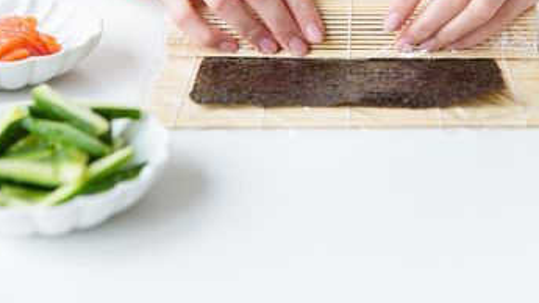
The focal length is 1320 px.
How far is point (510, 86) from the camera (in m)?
0.877
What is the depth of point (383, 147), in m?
0.806
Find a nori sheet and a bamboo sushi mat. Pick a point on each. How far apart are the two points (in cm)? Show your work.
Nori sheet: at (344, 81), depth ≈ 87.2 cm
Bamboo sushi mat: at (363, 44), depth ≈ 92.4 cm
Gap in the image plane ≈ 2.7 cm
Depth gap = 92.4 − 87.2 = 5.2 cm
Distance = √(gap in the image plane² + depth gap²) = √(2.7² + 5.2²) = 5.9 cm
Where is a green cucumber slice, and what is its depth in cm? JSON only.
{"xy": [30, 171], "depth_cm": 70.4}
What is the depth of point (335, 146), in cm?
80.8
